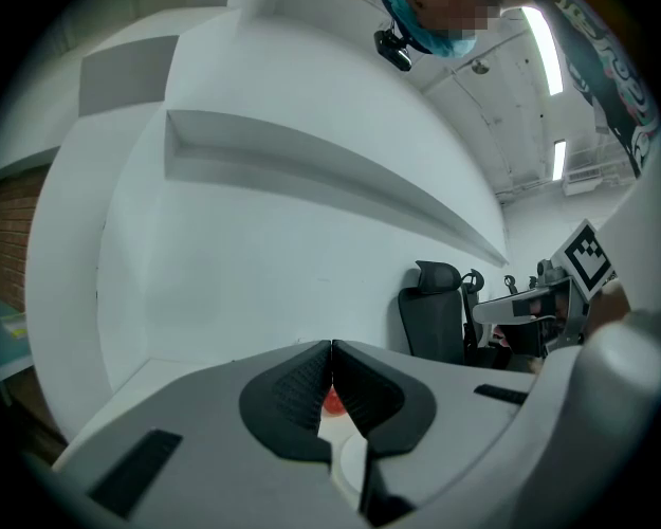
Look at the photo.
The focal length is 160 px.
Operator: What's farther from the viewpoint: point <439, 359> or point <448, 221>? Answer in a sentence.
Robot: Ranking point <439, 359> and point <448, 221> by depth, the farther comes out as point <448, 221>.
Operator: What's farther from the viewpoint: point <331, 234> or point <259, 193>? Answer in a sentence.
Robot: Ranking point <331, 234> and point <259, 193> by depth, the farther comes out as point <331, 234>.
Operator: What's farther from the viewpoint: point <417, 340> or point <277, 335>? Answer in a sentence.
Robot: Ranking point <417, 340> and point <277, 335> by depth, the farther comes out as point <417, 340>.
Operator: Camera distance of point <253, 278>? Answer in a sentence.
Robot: From where the picture was taken, point <253, 278> is about 0.476 m away.
